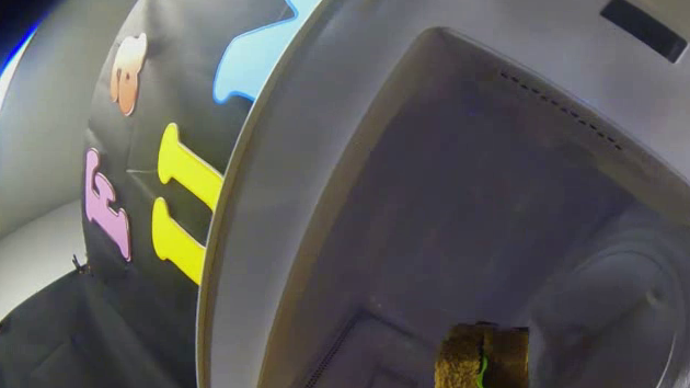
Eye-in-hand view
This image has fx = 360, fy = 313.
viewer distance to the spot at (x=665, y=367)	88 millimeters.
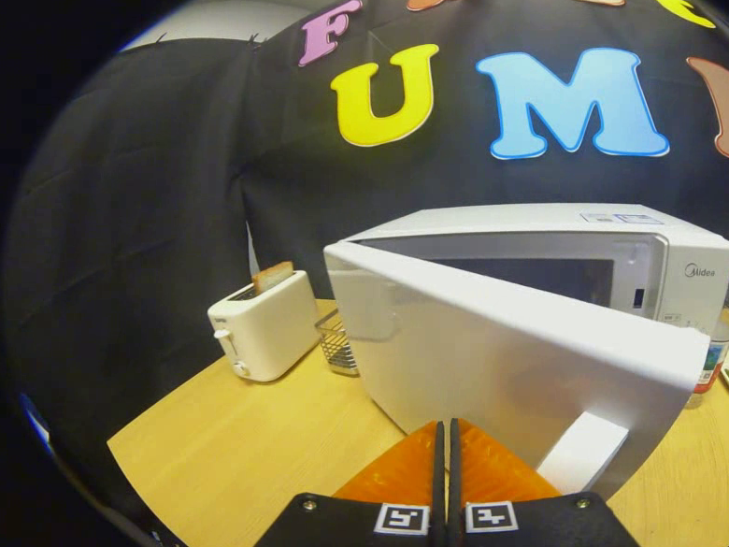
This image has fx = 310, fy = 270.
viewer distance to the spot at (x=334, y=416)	377 millimeters.
